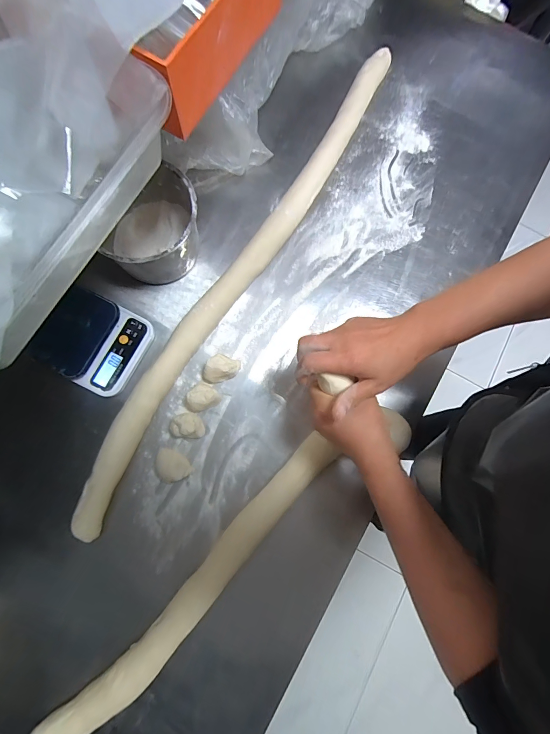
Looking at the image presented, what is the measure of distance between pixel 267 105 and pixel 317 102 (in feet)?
0.345

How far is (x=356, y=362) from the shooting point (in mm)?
350

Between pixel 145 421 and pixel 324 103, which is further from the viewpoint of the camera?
pixel 324 103

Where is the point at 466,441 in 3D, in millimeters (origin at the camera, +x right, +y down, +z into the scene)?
(246, 96, 426)

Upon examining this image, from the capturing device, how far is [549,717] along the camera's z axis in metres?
0.178

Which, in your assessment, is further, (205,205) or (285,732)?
(285,732)

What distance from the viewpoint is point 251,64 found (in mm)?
528

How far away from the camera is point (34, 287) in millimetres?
232

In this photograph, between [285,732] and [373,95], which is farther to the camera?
[285,732]

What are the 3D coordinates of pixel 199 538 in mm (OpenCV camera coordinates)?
(-111, 250, 487)

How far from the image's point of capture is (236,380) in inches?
21.13

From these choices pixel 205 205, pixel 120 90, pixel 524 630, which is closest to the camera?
pixel 524 630

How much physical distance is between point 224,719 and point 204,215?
2.452ft

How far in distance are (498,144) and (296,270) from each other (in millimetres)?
467

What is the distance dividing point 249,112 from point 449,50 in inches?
19.09

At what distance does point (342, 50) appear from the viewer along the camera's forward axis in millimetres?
658

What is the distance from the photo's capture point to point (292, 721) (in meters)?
1.177

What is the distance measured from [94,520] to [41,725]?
0.791 ft

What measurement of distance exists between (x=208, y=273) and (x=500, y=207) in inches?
21.32

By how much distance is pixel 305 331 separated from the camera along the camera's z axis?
560 mm

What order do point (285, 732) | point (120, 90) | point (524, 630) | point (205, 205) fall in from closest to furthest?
point (524, 630) < point (120, 90) < point (205, 205) < point (285, 732)

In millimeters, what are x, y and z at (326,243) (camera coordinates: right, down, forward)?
(91, -217, 584)

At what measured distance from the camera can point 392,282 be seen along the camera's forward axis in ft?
1.884
